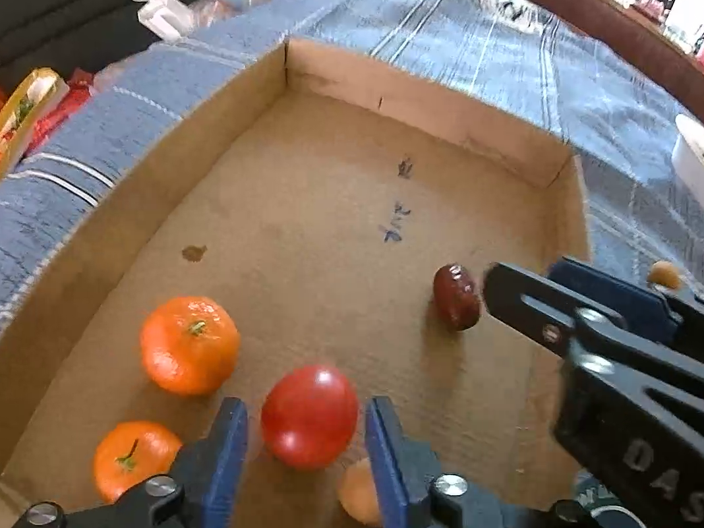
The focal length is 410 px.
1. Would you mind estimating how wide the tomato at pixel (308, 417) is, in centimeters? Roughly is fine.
3 cm
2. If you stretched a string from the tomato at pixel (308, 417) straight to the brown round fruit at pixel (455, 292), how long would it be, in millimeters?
85 mm
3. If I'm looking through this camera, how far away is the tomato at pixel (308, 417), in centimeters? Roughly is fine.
12 cm
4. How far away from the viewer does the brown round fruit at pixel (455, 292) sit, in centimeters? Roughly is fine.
16 cm
